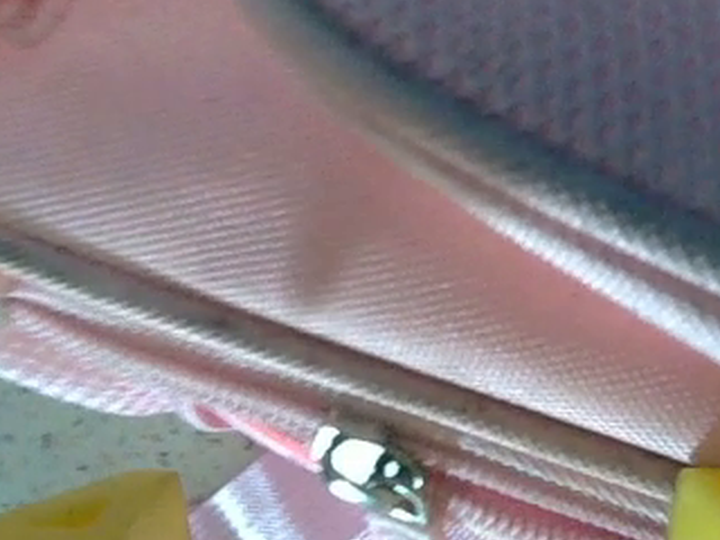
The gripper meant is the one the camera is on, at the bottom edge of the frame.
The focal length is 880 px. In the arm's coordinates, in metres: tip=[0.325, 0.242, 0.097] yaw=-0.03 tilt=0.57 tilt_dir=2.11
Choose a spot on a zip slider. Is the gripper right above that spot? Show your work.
Zip slider: pixel (370, 471)
Spot straight below the gripper: (450, 492)
Gap right in the picture: about -0.008 m
Gap up in the picture: about 0.003 m
Picture right, in the arm's axes = (cos(yaw), sin(yaw)) = (cos(-0.03), sin(-0.03)) = (1.000, -0.030)
Picture up, in the arm's axes = (-sin(yaw), cos(yaw)) = (0.030, 1.000)
Move = gap right * picture right + gap up * picture up = -0.008 * (1.000, -0.030) + 0.003 * (0.030, 1.000) = (-0.008, 0.003) m
New position = tip + move = (0.325, 0.242) + (-0.008, 0.003) = (0.317, 0.245) m
Distance to move = sqrt((-0.008)^2 + 0.003^2) = 0.009 m
Lined up (within 0.02 m)? 0.009 < 0.02, so yes
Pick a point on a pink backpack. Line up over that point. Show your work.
Pink backpack: pixel (514, 79)
Spot straight below the gripper: (450, 492)
Gap right in the picture: about 0.015 m
Gap up in the picture: about 0.042 m
Picture right, in the arm's axes = (cos(yaw), sin(yaw)) = (cos(-0.03), sin(-0.03)) = (1.000, -0.030)
Picture up, in the arm's axes = (-sin(yaw), cos(yaw)) = (0.030, 1.000)
Move = gap right * picture right + gap up * picture up = 0.015 * (1.000, -0.030) + 0.042 * (0.030, 1.000) = (0.016, 0.042) m
New position = tip + move = (0.325, 0.242) + (0.016, 0.042) = (0.341, 0.284) m
Distance to move = sqrt(0.016^2 + 0.042^2) = 0.045 m
Lined up before moving (within 0.02 m)? 0.045 >= 0.02, so no
